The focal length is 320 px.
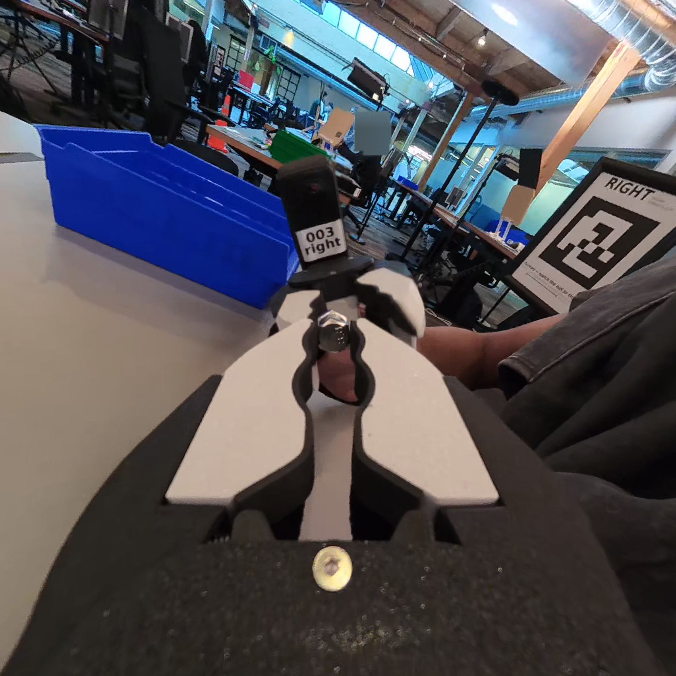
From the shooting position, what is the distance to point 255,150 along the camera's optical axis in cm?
156.1

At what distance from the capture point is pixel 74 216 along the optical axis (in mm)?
381

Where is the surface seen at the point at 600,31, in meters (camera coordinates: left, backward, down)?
(-2.580, -3.242, -3.006)

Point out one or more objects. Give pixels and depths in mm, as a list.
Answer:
- dark sleeve [616,377]: 297 mm
- silver bolt [333,334]: 133 mm
- blue plastic bin [162,212]: 367 mm
- grey table [38,356]: 243 mm

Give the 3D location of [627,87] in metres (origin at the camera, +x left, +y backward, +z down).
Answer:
(-3.086, -3.501, -2.659)

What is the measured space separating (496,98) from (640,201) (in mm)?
3381

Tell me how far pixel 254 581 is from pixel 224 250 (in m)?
0.391

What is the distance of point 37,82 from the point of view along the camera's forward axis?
340.3 cm

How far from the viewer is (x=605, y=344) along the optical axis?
31.9 centimetres

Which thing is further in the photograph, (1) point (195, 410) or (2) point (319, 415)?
(2) point (319, 415)

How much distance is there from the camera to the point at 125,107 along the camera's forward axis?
3186 millimetres

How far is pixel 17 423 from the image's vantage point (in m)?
0.201

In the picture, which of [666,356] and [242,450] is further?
[666,356]

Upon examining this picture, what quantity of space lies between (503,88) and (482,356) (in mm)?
3702

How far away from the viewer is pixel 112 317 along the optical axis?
1.013ft

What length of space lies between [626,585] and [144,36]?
2478mm

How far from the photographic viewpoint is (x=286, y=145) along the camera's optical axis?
5.177 feet

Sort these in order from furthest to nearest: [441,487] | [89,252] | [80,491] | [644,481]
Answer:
[89,252] → [644,481] → [80,491] → [441,487]
